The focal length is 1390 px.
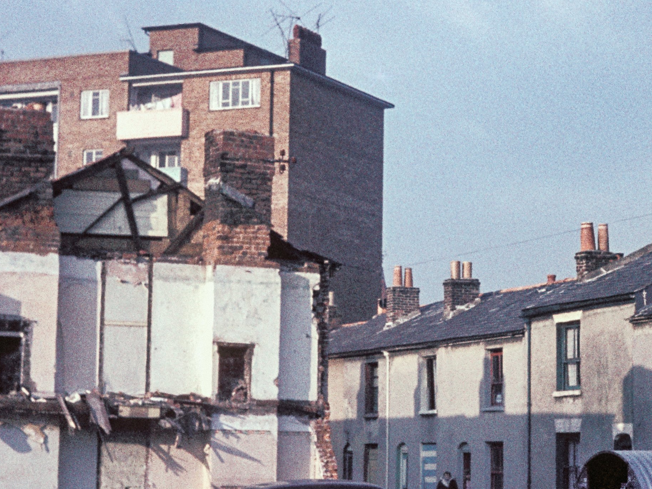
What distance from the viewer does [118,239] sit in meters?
24.3

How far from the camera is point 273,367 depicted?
24.3 meters

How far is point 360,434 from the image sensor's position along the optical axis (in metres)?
45.6

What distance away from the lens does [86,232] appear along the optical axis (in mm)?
24081

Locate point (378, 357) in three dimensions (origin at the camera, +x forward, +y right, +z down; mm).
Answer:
(44779, 1696, 3635)

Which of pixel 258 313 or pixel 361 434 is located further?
pixel 361 434

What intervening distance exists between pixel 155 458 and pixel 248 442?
1.58m

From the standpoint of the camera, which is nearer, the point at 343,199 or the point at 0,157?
the point at 0,157

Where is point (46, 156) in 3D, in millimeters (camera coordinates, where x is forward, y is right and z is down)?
(23469, -4596, -1454)

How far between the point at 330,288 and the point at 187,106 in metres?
11.7

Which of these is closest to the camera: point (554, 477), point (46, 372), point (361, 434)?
point (46, 372)

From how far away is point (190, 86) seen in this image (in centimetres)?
6467

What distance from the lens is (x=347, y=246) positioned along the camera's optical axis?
6279cm

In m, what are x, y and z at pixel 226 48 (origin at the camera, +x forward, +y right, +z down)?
(67.30, -4.72, -9.38)

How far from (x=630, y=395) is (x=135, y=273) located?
47.9ft

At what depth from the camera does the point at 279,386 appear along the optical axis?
24.3 m

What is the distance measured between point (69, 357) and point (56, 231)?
208cm

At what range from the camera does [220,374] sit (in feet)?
79.0

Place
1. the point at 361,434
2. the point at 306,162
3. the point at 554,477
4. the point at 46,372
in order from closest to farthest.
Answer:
the point at 46,372 < the point at 554,477 < the point at 361,434 < the point at 306,162

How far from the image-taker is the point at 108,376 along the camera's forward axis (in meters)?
23.6

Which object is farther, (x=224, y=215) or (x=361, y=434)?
(x=361, y=434)

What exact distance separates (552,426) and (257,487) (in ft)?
62.1

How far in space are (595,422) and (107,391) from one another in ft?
50.1
